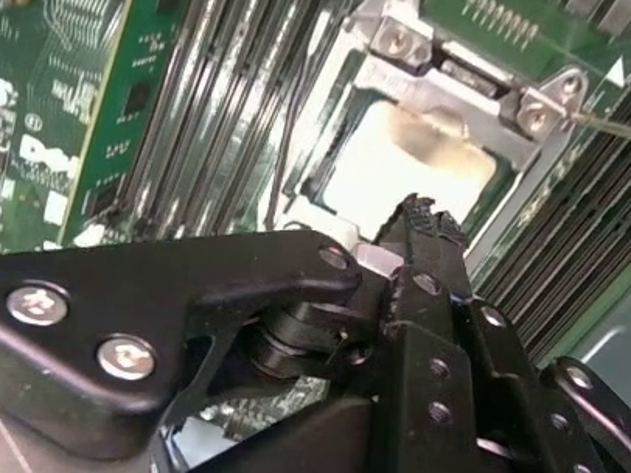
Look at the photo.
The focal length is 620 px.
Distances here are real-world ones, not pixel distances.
Kindly provide the distance between the point at (20, 153) and the point at (347, 327). Roughly is fine. Say it as you would aloud.
One hundred forty-five millimetres
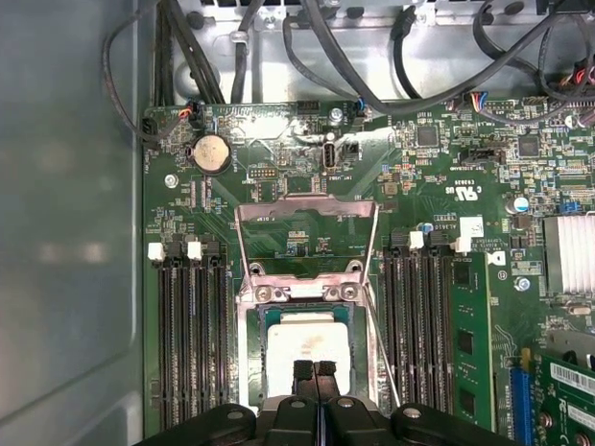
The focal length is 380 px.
Kindly provide the distance between the point at (590, 229) and the point at (319, 234). Roughly is fine. Say it as you would aloud.
One hundred forty-four millimetres
